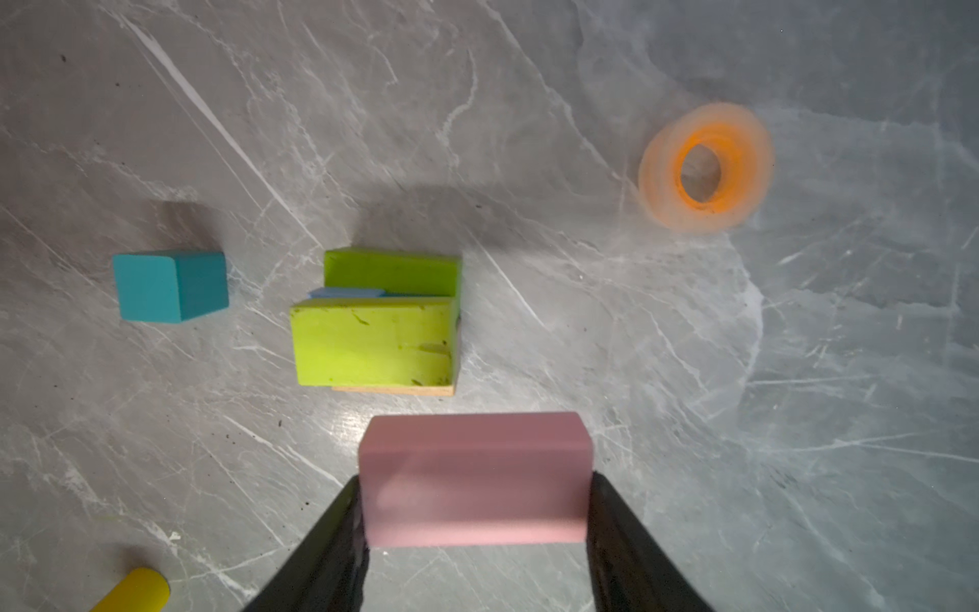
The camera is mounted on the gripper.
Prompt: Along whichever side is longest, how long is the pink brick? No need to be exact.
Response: 6 cm

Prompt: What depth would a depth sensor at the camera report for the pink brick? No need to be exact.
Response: 9 cm

